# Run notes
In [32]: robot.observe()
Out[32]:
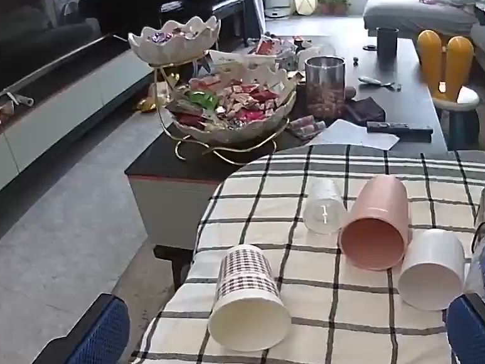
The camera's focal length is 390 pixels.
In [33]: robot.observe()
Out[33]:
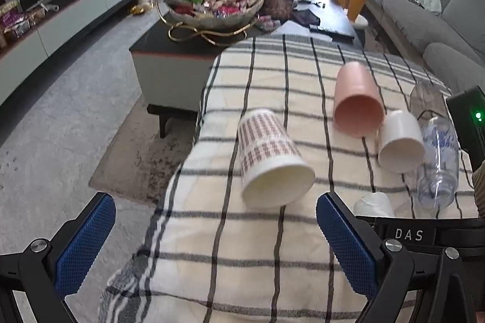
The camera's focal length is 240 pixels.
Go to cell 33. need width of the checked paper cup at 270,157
Close to 5.9 centimeters.
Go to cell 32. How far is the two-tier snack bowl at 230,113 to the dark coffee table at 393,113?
The distance is about 42.3 centimeters.
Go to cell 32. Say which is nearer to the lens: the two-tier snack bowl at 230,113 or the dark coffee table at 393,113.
The two-tier snack bowl is in front.
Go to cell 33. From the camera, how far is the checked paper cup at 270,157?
Close to 20.9 centimeters.
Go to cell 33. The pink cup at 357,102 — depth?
The camera is 28.1 centimeters from the pink cup at 357,102.
